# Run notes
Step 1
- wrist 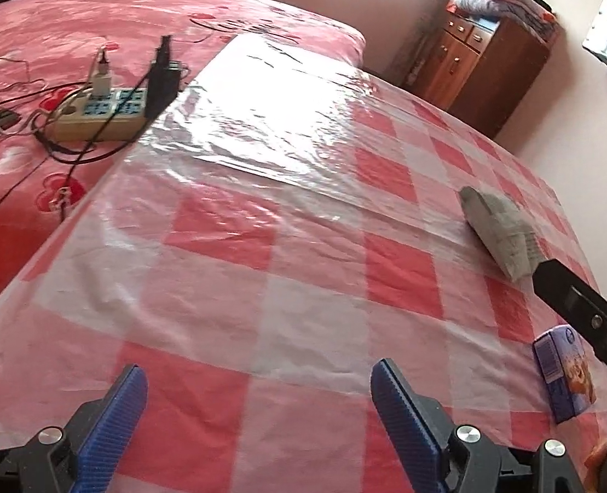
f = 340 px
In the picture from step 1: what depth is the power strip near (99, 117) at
32.6 centimeters
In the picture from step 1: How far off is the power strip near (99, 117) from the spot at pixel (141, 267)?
29.3 centimeters
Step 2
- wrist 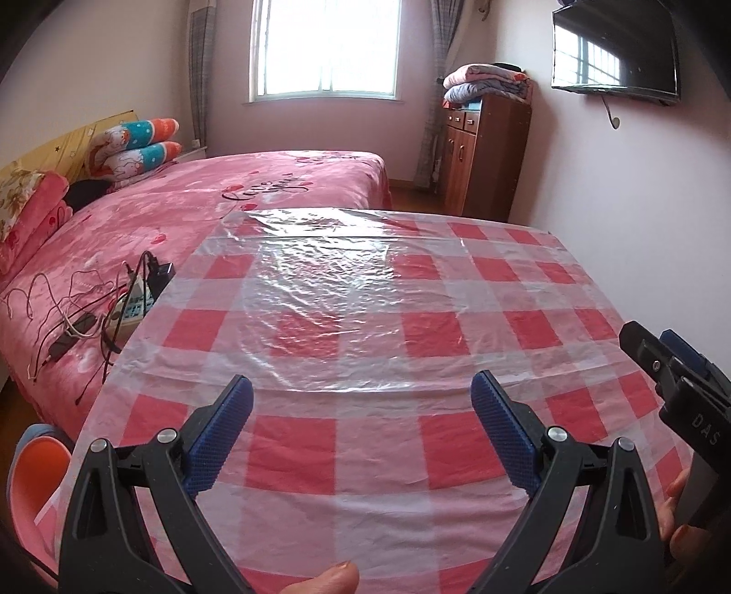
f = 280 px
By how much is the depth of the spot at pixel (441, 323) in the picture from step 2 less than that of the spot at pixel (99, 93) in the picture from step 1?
9.2 centimeters
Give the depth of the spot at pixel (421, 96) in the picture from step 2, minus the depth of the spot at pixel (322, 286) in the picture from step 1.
177.7 centimeters
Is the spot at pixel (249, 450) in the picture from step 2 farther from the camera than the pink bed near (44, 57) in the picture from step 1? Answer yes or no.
no
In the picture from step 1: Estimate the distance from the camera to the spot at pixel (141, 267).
14.7 centimeters
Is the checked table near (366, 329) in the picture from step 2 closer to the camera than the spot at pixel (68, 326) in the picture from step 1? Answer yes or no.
no
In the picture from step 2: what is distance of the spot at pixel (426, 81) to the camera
184.8 centimeters
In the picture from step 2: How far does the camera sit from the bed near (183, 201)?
80.9 centimeters
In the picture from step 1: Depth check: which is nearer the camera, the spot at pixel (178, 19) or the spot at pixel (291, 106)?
the spot at pixel (291, 106)
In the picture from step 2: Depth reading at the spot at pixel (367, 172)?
110.2 centimeters
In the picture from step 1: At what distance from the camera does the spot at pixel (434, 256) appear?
23.2 centimeters
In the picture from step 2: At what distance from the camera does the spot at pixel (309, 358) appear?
22.0 centimeters
